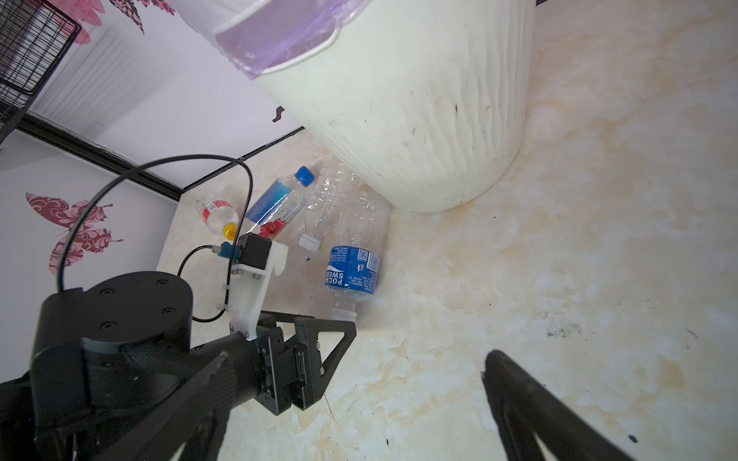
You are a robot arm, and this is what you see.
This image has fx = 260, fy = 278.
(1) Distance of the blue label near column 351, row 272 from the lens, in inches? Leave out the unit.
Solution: 12.0
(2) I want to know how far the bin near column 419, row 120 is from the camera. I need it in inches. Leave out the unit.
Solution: 7.7
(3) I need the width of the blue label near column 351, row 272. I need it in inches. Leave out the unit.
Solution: 2.4
